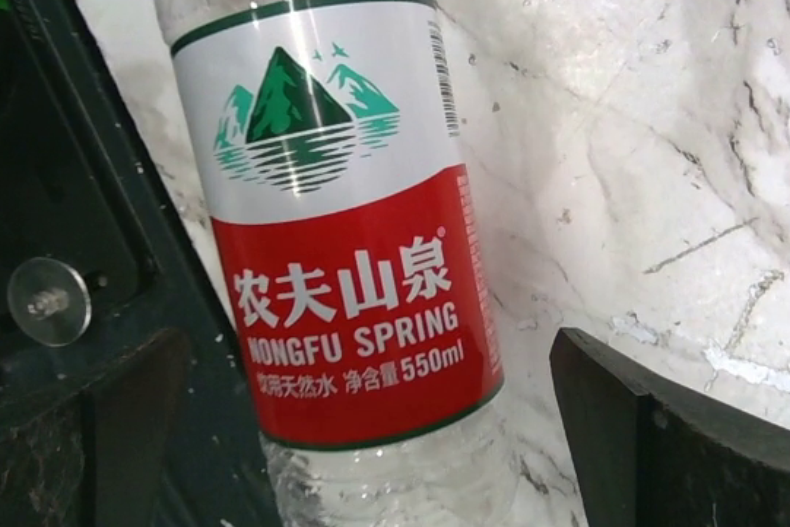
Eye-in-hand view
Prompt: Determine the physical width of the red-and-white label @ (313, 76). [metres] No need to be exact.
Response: 0.06 m

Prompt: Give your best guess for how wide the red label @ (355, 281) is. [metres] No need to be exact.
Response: 0.06 m

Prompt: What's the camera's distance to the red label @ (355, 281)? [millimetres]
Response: 127 mm

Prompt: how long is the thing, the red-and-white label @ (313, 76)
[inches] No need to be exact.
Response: 4 in

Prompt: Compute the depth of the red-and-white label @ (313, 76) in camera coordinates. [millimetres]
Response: 121 mm

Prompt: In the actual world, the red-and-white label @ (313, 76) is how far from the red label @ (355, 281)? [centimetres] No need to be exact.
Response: 4 cm

